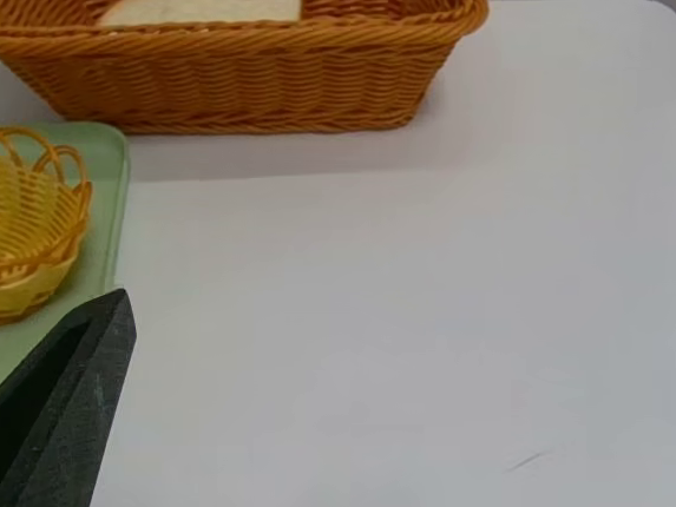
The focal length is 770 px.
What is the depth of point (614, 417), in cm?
35.4
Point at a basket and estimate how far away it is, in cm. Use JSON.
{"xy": [332, 72], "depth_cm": 43.5}
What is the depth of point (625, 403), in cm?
35.9
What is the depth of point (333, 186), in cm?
45.5
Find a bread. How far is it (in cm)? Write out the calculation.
Position in the image: (190, 1)
Endpoints: (107, 9), (300, 3)
Size in the image = √((300 − 107)² + (9 − 3)²) = 193 px
Actual size ≈ 13.0 cm
Depth = focal length × actual size ÷ size in the image = 770 × 13.0 ÷ 193 = 51.9 cm
